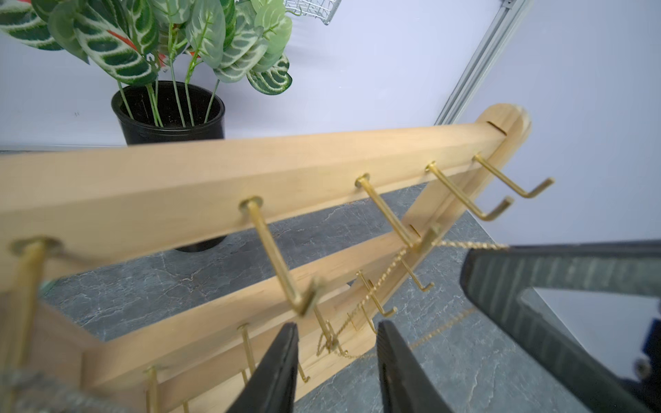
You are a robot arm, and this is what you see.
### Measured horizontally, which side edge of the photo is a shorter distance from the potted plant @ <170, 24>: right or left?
Left.

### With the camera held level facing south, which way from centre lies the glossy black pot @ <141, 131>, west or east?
East.

